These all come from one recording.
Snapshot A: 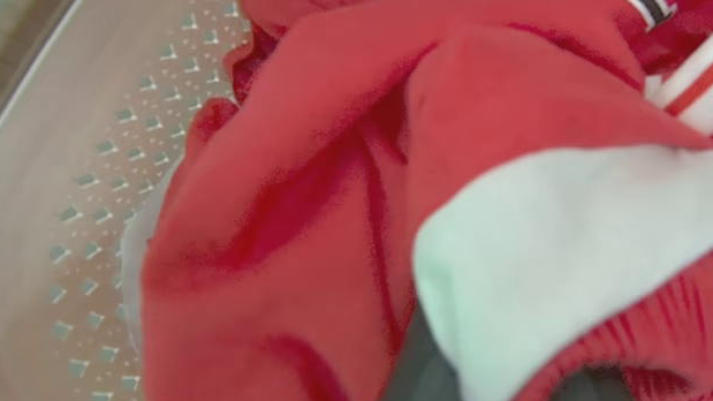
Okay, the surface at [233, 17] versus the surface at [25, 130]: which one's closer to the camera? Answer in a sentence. Comparing how far the surface at [233, 17] and the surface at [25, 130] are from the camera, the nearer is the surface at [25, 130].
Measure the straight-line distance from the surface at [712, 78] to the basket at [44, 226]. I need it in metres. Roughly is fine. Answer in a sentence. The distance of the surface at [712, 78] from the basket at [44, 226] is about 0.20 meters.
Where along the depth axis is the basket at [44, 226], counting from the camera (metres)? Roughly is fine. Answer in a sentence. The basket at [44, 226] has a depth from the camera of 0.20 meters.
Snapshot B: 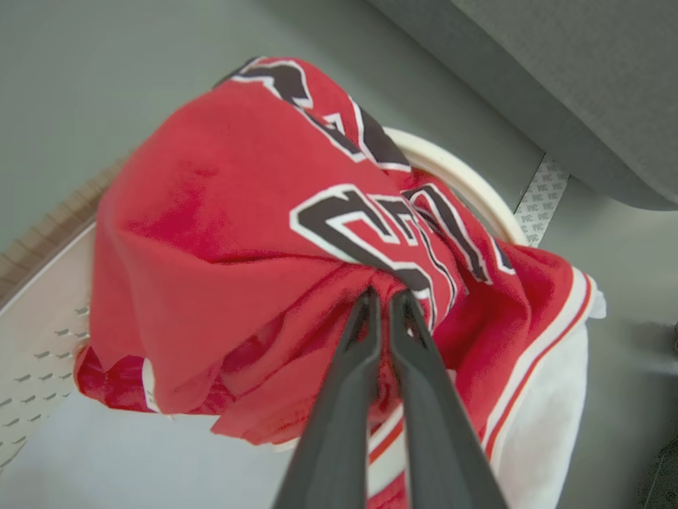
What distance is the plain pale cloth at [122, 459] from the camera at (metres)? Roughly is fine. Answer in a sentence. Relative to the camera, the plain pale cloth at [122, 459] sits at a depth of 0.20 meters.
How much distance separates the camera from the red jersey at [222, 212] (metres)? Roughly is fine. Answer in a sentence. The distance between the lens and the red jersey at [222, 212] is 0.10 meters.
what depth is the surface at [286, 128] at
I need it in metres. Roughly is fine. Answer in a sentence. In camera coordinates, the surface at [286, 128] has a depth of 0.11 meters.
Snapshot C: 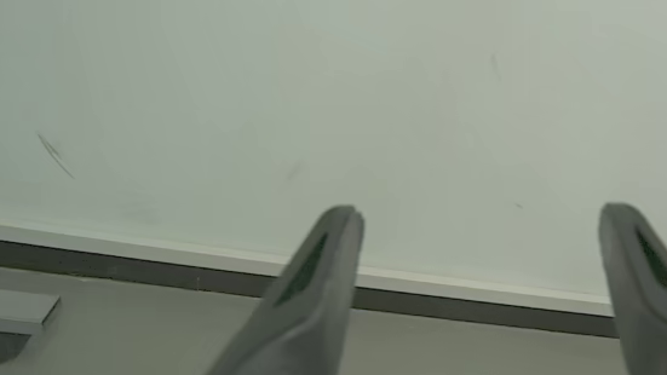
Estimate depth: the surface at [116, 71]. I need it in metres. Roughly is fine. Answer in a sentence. Seen from the camera, the surface at [116, 71] lies at a depth of 0.69 meters.
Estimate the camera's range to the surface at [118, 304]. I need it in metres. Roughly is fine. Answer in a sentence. Along the camera's viewing axis, the surface at [118, 304] is 0.80 meters out.
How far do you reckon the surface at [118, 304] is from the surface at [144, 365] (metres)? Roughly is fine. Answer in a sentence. Measured point to point, the surface at [118, 304] and the surface at [144, 365] are 0.11 meters apart.
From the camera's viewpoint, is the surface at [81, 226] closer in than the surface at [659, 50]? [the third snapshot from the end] no
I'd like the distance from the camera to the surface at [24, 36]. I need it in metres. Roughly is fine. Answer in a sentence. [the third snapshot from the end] From where the picture was taken, the surface at [24, 36] is about 0.17 meters away.
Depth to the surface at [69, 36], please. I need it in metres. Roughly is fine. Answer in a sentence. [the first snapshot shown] Measured from the camera, the surface at [69, 36] is 0.17 meters away.
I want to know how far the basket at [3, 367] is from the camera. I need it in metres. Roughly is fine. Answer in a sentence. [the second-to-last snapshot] Seen from the camera, the basket at [3, 367] lies at a depth of 0.14 meters.
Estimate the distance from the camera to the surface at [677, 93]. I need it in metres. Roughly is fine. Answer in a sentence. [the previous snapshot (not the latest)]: The surface at [677, 93] appears at a camera distance of 0.20 meters.
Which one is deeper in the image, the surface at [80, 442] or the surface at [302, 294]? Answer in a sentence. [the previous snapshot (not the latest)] Between the surface at [302, 294] and the surface at [80, 442], the one lying at greater depth is the surface at [80, 442].
